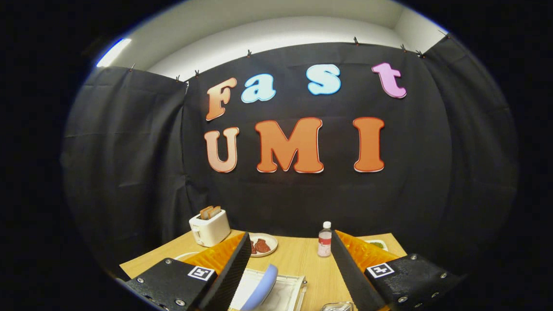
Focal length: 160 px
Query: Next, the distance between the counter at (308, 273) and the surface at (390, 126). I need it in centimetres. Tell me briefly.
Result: I'd say 77cm.
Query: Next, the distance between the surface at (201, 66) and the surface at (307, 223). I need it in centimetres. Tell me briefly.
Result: I'd say 154cm.
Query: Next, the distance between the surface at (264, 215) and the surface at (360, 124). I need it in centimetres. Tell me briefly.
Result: I'd say 71cm.
